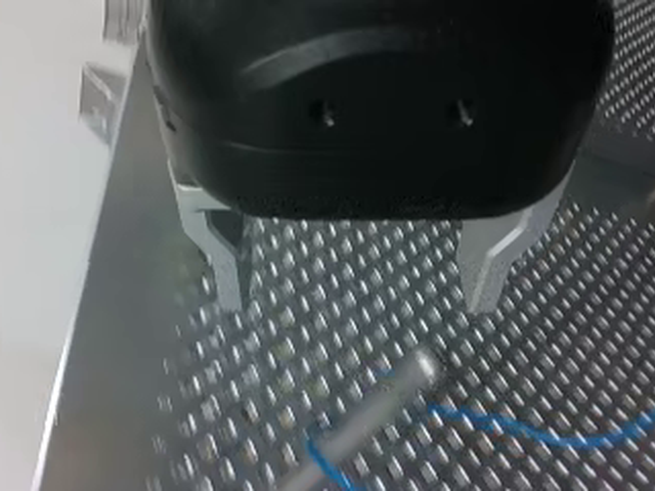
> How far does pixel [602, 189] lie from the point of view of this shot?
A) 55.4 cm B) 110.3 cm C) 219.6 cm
A
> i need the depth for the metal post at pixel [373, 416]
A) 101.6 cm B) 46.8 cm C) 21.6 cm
C
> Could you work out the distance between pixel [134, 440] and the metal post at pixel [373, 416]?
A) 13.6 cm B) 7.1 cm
A
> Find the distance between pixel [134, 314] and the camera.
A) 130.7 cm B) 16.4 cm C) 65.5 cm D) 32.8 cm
D
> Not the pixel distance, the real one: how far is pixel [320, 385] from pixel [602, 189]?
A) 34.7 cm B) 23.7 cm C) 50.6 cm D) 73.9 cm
A
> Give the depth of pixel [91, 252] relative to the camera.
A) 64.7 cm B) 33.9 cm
B
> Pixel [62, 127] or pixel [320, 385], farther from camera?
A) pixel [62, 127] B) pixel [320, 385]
A
